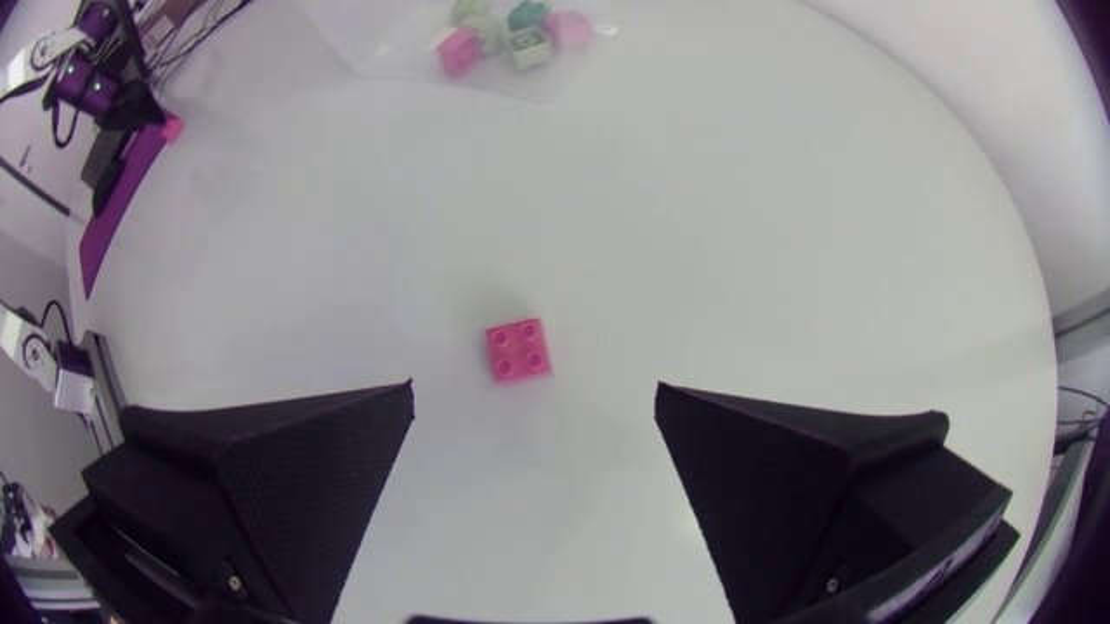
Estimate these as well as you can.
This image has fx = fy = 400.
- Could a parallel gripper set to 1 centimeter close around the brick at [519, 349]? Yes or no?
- no
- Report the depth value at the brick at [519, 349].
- The depth is 8.5 inches.
